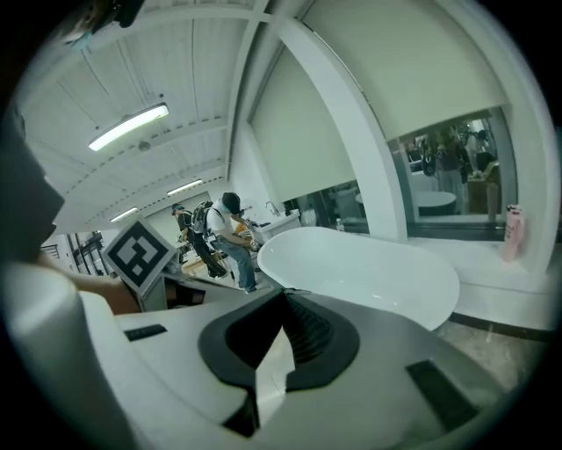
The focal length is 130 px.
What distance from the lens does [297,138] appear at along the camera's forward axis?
4.200 ft

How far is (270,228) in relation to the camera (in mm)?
1419

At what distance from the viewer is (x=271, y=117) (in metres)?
1.474

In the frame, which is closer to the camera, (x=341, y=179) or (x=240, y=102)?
(x=341, y=179)

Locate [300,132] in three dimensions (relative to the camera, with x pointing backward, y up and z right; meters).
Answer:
(-1.200, 0.926, 0.198)

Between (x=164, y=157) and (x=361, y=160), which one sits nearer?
(x=361, y=160)

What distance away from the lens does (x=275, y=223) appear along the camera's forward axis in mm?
1432

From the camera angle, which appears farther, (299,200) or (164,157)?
(164,157)

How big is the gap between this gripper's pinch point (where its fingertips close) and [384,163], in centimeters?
84.9

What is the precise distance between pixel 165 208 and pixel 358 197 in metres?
5.609

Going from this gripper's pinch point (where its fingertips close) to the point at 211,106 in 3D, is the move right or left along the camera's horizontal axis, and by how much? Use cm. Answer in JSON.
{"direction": "left", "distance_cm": 116.9}

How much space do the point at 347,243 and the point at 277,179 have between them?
144.1 centimetres

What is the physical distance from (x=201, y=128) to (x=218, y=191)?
9.228 ft

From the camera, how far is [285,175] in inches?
69.43

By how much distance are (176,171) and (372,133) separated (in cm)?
463.7

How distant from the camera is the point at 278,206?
2233mm

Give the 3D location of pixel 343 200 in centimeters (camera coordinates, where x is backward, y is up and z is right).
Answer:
(-136.6, 24.0, 68.3)

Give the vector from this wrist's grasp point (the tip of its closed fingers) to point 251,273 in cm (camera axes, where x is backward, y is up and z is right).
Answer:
(-150.9, -60.1, -37.5)

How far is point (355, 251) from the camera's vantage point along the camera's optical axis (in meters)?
0.910

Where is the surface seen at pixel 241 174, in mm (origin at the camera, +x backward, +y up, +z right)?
(-3184, 1224, -1025)

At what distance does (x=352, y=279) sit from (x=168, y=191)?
5291 millimetres

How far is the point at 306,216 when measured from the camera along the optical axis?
6.336ft

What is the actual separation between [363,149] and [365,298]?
97.9 cm

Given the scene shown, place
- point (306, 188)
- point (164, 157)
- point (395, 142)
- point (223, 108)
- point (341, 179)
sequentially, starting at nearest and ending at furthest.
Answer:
point (395, 142), point (341, 179), point (306, 188), point (223, 108), point (164, 157)

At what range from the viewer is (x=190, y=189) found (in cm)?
413.6

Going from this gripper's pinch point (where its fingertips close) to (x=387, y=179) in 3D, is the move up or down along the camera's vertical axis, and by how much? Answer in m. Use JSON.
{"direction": "up", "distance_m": 0.291}

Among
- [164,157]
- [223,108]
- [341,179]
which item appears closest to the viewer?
[341,179]
